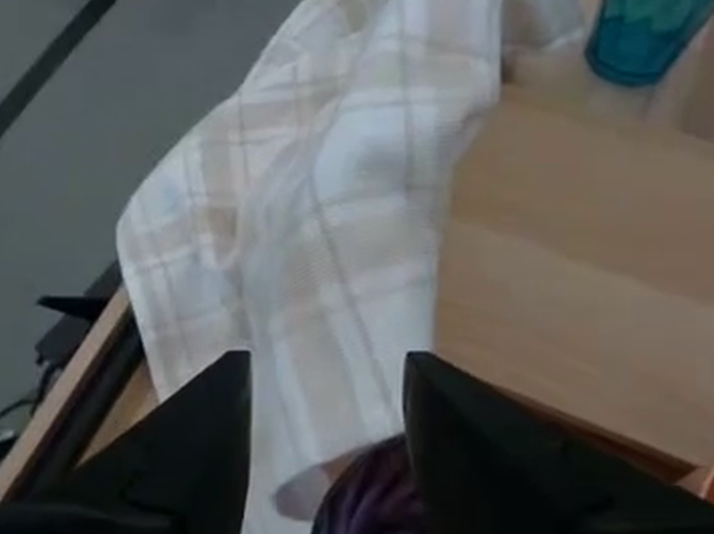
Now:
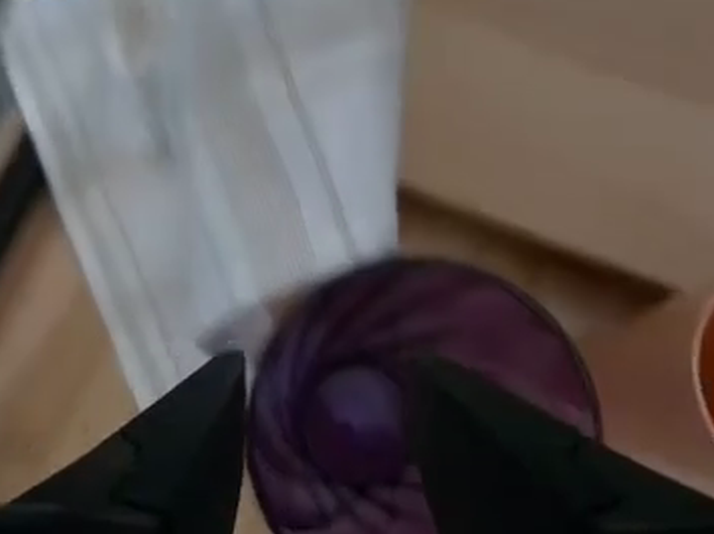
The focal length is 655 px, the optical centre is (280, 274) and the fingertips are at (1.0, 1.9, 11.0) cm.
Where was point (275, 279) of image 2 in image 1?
[333, 443]
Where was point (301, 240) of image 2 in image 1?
[354, 412]
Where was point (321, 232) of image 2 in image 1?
[370, 406]
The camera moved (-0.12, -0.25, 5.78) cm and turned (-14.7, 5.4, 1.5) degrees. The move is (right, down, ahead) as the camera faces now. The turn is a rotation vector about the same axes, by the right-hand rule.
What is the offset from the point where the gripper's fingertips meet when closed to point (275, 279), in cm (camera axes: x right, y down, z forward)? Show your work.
Match in image 1: (333, 443)
Lens distortion: small, but the parallax is too slight for a reliable depth
Estimated depth ≈ 17.9 cm
Right of the camera = (x - centre x) * depth / focal length = (275 - 280) * 17.9 / 655 = -0.1 cm
Down from the camera = (y - centre y) * depth / focal length = (279 - 274) * 17.9 / 655 = 0.1 cm
From the fingertips = (right, down, depth) - fingertips = (-0.1, 0.1, 17.9) - (1.0, 1.9, 11.0) = (-1.1, -1.8, 6.9) cm
Would the fingertips close on that exact spot? no
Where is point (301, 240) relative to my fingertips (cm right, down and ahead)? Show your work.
Match in image 1: (354, 412)
Lens distortion: small
Corrected for the turn = (354, 412) rotated by (14.7, -5.4, -1.5) degrees = (292, 240)
Shift in x = 292 - 301 = -9 px, too small to triangulate
Estimated depth ≈ 17.7 cm
Right of the camera = (x - centre x) * depth / focal length = (301 - 280) * 17.7 / 655 = 0.6 cm
Down from the camera = (y - centre y) * depth / focal length = (240 - 274) * 17.7 / 655 = -0.9 cm
From the fingertips = (right, down, depth) - fingertips = (0.6, -0.9, 17.7) - (1.0, 1.9, 11.0) = (-0.4, -2.8, 6.7) cm
Would the fingertips close on that exact spot? no
